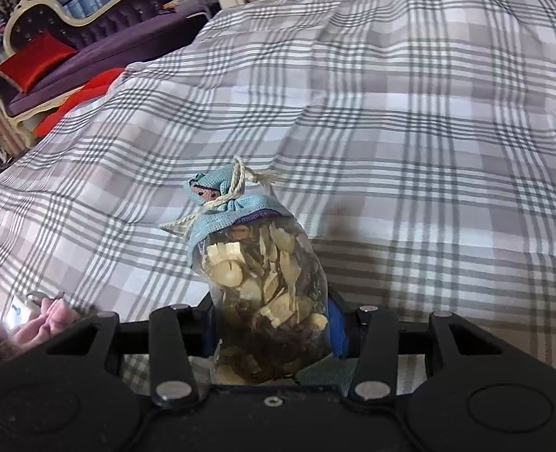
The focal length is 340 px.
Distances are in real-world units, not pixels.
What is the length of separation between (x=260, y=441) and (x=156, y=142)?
0.384 metres

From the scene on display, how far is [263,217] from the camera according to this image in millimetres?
124

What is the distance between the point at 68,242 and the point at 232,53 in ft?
1.031

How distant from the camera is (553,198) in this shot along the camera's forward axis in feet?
0.657

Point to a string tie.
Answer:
[235, 190]

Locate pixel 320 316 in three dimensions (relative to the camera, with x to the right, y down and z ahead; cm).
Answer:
(1.5, 3.1, 11.5)

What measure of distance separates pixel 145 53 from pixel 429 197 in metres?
1.205

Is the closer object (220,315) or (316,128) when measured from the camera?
(220,315)

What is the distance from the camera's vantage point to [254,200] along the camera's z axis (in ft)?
0.425

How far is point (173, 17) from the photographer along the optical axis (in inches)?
43.01

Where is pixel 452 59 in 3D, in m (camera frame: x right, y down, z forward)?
(0.181, -0.170, 0.286)

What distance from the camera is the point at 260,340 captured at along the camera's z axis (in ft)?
0.363

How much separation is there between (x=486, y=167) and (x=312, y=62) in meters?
0.220

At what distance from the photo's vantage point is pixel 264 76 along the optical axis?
1.224ft

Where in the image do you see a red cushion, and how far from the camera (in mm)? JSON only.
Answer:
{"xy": [39, 56], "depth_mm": 1397}

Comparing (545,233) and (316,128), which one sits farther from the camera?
(316,128)

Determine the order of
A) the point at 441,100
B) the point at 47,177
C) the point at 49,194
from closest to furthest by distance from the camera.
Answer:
the point at 441,100 → the point at 49,194 → the point at 47,177

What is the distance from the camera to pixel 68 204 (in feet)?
1.071

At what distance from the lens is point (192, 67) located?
43.7 cm

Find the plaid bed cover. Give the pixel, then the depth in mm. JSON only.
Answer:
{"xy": [448, 137], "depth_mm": 278}
